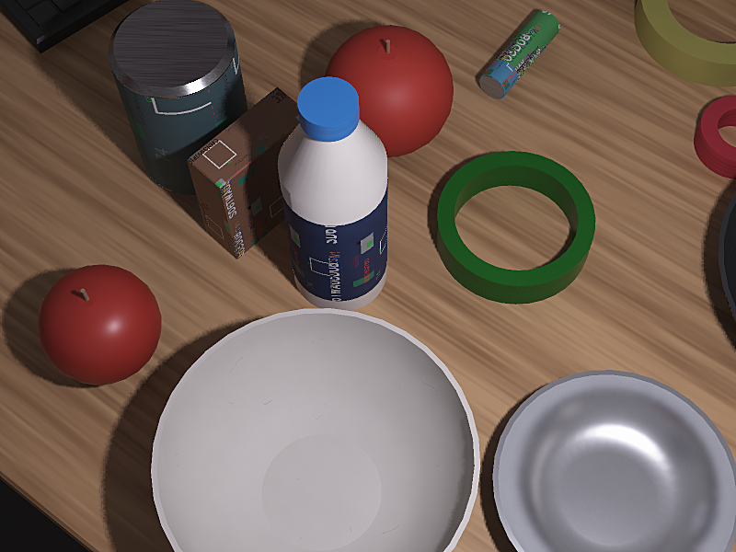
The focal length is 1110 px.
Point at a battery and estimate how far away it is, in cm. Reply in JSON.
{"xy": [519, 54], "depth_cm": 74.6}
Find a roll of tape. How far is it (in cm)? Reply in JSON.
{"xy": [523, 176], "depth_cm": 70.9}
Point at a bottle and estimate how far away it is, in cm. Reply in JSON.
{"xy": [335, 199], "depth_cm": 56.9}
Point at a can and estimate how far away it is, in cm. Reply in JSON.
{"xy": [176, 83], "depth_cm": 62.5}
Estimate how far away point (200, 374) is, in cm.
59.7
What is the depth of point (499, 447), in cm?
60.5
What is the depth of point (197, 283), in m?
0.689
